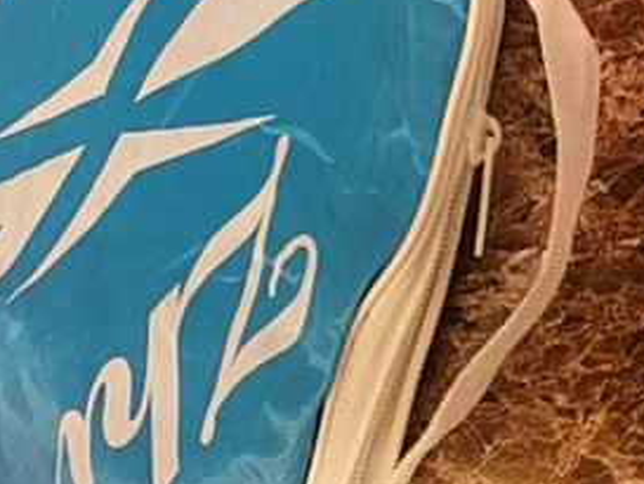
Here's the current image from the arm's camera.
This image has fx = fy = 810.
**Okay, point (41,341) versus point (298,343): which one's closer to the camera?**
Point (298,343).

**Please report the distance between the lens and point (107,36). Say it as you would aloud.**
Ten inches.

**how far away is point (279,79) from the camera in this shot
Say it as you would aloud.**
Eight inches.

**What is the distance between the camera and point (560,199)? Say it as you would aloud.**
Seven inches.

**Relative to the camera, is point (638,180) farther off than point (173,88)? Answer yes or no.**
No.

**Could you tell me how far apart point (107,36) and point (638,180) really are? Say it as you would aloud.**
Seven inches.

